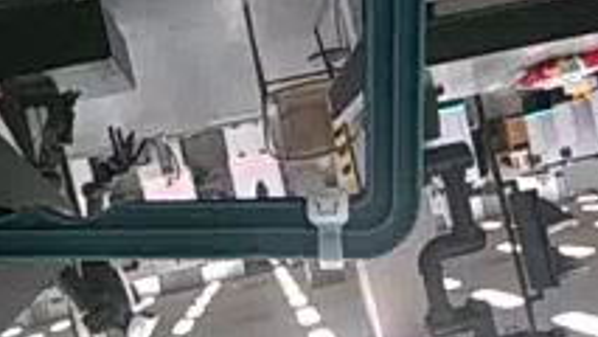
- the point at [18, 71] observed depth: 2.4 m
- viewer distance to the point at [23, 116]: 2.5 m
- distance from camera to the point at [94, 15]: 2.4 m
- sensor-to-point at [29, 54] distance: 2.4 m
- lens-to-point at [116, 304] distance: 2.4 m
